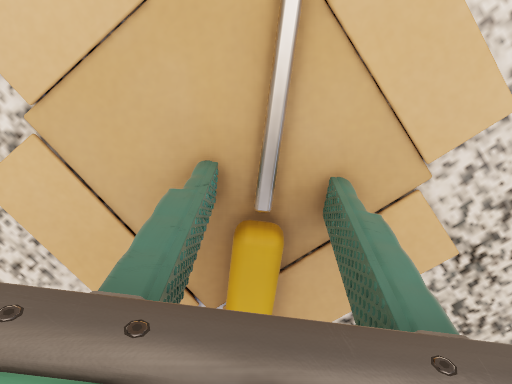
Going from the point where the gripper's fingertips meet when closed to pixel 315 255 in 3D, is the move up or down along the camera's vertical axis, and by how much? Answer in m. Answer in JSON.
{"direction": "down", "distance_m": 0.040}

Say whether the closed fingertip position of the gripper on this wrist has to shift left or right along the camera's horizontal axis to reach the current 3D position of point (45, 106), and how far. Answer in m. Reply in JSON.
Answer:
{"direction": "left", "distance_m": 0.120}

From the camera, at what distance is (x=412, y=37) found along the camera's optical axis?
17.4 centimetres

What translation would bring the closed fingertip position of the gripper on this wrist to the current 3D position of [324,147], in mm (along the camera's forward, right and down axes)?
(-9, 28, -22)

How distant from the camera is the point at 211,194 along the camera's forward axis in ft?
0.616

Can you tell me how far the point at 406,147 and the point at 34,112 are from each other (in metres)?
0.199

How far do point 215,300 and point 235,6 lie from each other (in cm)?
17.1

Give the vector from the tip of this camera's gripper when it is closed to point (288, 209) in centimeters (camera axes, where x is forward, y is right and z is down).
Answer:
(0.6, 1.0, 1.2)

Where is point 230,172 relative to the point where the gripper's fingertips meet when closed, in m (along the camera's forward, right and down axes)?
(-0.002, -0.023, -0.009)

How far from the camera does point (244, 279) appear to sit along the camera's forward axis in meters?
0.203

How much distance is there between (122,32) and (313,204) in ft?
0.437

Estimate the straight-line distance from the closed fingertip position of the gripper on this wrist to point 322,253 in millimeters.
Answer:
51

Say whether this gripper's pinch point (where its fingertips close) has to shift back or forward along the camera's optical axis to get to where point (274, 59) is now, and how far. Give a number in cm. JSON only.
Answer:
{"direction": "back", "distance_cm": 3.4}

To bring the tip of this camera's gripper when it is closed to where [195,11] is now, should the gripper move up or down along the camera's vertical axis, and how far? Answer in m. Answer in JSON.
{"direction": "up", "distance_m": 0.084}

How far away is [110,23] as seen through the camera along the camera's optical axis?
17.7 centimetres

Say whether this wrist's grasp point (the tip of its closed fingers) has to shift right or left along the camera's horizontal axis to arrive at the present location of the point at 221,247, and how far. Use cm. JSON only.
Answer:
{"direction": "left", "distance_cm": 3.0}

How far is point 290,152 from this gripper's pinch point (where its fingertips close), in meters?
0.023

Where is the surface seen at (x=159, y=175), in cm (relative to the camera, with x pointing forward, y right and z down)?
(20.9, -5.4, -0.9)

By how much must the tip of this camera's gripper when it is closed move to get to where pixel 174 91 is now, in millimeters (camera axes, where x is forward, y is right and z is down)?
(-17, -51, -50)

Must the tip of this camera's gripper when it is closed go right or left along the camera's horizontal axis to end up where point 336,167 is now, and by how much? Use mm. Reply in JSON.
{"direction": "right", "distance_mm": 35}
